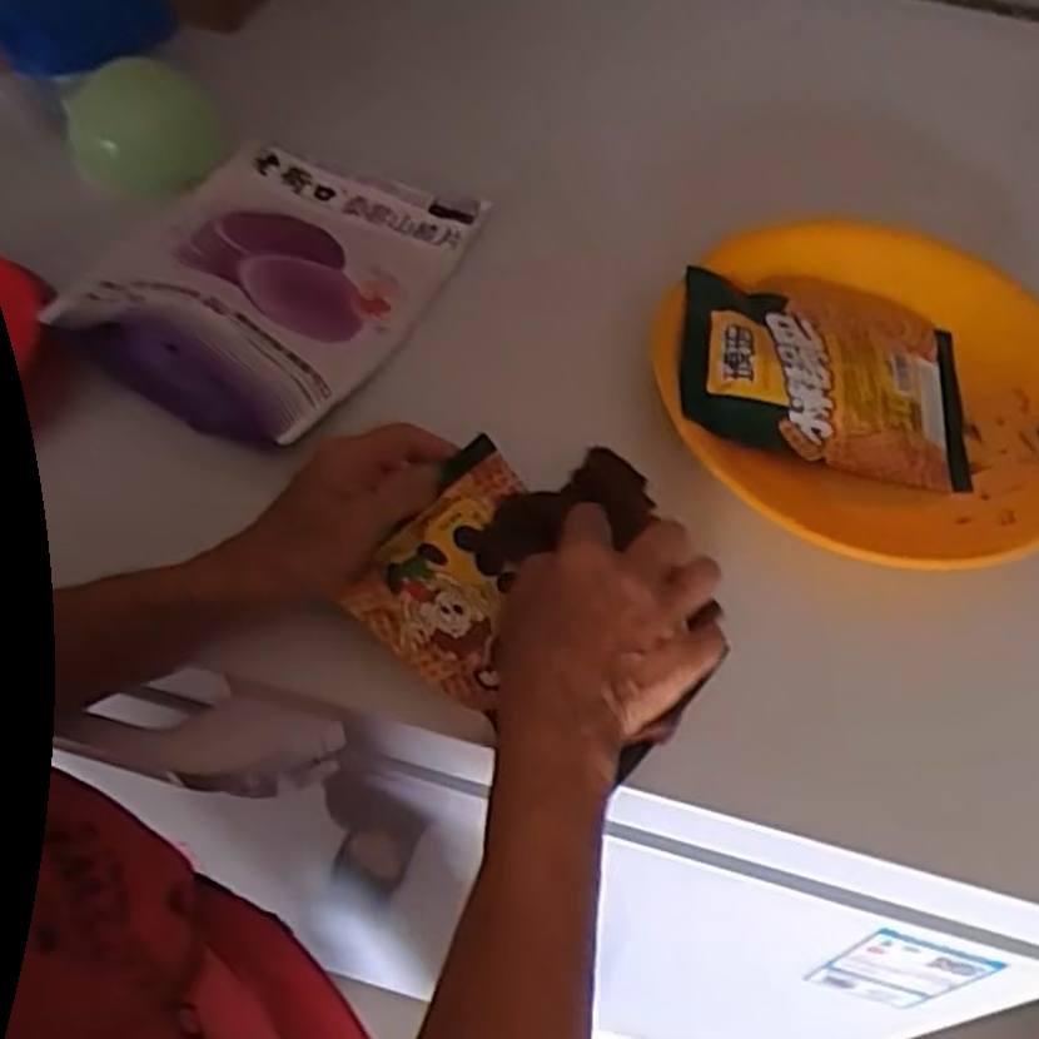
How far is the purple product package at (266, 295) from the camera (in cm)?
59.5
